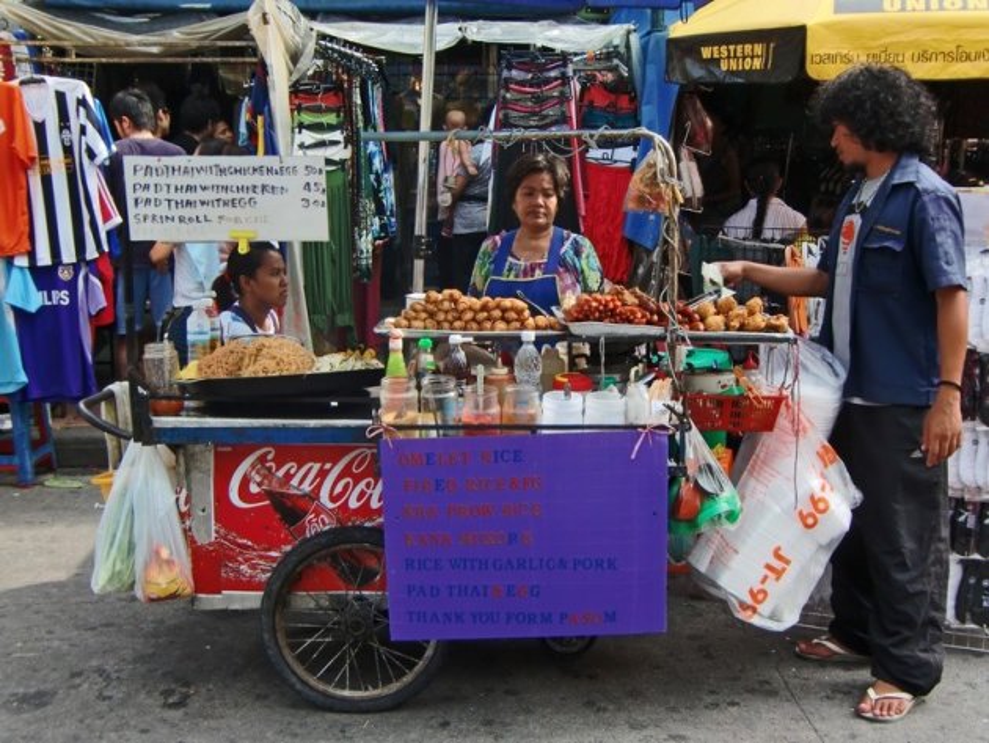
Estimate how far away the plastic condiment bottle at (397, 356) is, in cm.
330.1
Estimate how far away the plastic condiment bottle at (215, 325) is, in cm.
411.3
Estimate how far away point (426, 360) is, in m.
3.500
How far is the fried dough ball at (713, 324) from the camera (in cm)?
347.5
